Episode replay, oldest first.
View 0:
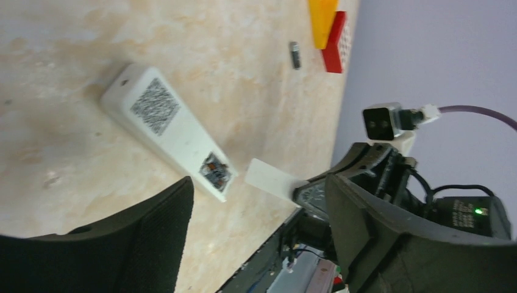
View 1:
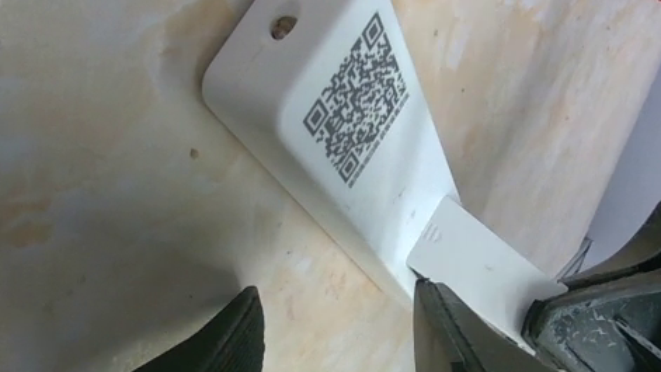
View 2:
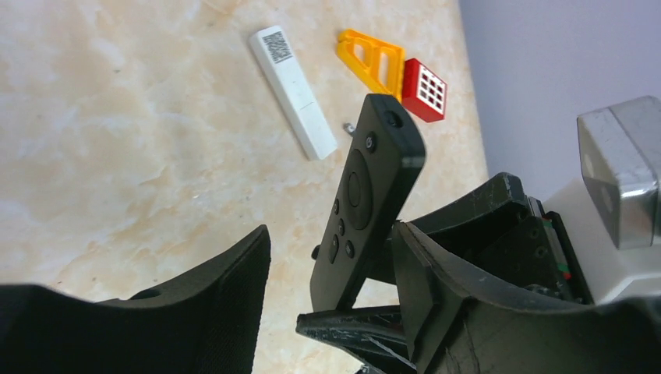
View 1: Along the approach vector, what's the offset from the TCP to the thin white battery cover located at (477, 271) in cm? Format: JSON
{"estimate_cm": 2.5}
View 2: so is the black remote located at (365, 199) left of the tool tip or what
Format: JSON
{"estimate": false}
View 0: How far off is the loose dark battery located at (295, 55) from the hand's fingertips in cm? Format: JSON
{"estimate_cm": 26.8}
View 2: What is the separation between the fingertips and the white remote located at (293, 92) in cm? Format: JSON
{"estimate_cm": 25.0}
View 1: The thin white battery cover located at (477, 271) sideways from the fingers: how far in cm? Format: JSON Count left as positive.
{"left_cm": -4.0}
